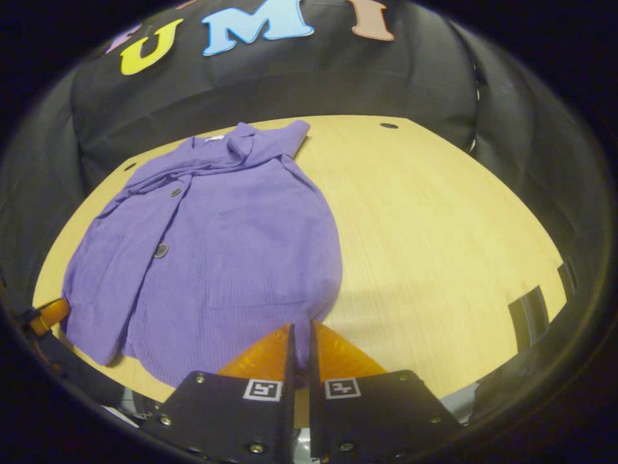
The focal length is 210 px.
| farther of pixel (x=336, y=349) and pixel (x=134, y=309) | Pixel (x=134, y=309) |
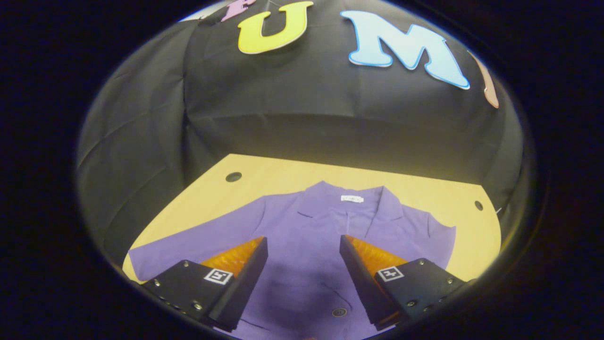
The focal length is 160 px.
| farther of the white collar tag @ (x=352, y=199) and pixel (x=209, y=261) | The white collar tag @ (x=352, y=199) |
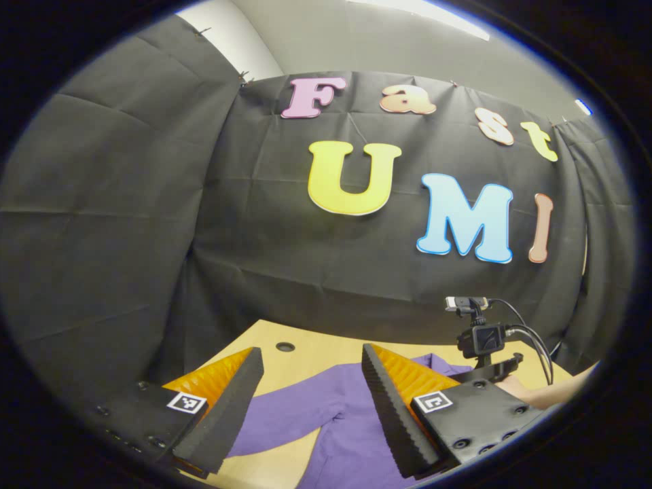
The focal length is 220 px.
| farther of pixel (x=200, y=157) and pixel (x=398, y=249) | Pixel (x=200, y=157) |
